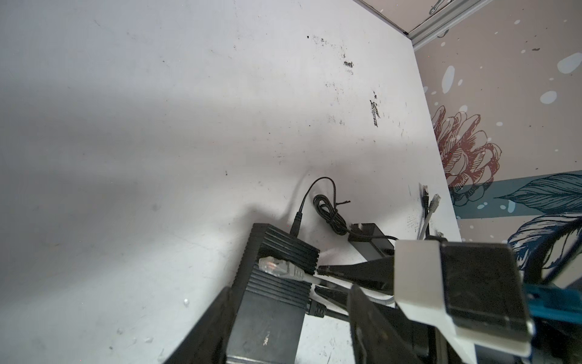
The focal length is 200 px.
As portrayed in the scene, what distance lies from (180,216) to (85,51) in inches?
5.04

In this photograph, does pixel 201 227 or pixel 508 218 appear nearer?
pixel 201 227

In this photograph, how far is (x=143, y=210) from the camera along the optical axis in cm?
14.8

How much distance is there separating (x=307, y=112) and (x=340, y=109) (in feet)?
0.241

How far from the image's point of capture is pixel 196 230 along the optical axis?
16.6 cm

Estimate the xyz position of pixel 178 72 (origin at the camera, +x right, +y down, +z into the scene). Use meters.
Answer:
(-0.098, -0.087, 0.181)

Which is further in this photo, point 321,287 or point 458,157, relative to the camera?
point 458,157

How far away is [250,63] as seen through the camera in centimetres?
22.9

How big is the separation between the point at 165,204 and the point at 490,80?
72.5 cm

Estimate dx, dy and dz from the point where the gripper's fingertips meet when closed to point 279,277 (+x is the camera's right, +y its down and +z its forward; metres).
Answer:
(-0.008, 0.027, 0.077)

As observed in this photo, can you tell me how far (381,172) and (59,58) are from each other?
38.4 centimetres

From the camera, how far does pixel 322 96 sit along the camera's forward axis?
294 mm

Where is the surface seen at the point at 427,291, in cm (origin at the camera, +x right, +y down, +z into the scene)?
(6.1, 4.7, 9.0)

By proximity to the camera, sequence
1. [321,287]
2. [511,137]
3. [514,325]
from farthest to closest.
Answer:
[511,137]
[321,287]
[514,325]

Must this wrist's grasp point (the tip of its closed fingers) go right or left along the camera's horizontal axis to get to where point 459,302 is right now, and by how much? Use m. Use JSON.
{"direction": "right", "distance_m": 0.069}

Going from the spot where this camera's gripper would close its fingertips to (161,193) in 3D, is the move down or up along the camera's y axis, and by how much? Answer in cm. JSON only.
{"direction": "up", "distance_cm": 3.9}

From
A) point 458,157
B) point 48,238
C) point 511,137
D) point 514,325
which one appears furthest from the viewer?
point 458,157

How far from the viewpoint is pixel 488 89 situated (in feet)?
1.666

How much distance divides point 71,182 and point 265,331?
163 mm

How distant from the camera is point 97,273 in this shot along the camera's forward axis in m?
0.129

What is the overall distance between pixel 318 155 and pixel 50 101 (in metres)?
0.235

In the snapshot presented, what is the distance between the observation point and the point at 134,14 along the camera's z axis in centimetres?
16.8

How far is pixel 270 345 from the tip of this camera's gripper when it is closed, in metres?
0.096

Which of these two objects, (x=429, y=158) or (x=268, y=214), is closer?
(x=268, y=214)

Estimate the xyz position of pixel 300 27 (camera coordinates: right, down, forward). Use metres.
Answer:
(0.015, -0.200, 0.293)

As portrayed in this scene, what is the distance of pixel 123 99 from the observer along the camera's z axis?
6.03 inches

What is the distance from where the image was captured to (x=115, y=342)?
0.418ft
